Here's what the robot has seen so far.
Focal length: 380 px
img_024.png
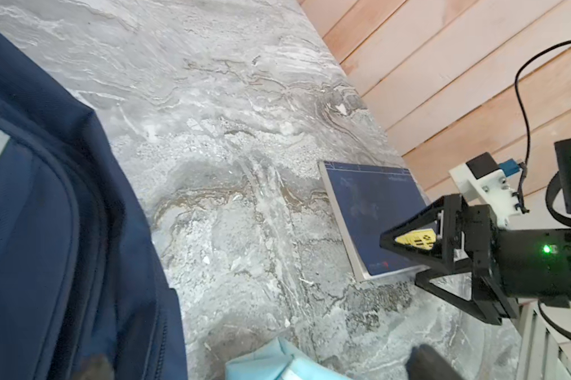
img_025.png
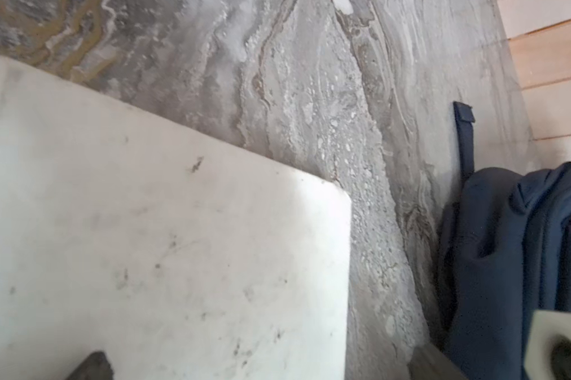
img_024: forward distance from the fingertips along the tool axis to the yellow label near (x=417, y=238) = 0.231 m
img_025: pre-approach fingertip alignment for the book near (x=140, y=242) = left 0.032 m and up 0.020 m
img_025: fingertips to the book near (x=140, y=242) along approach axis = 0.021 m
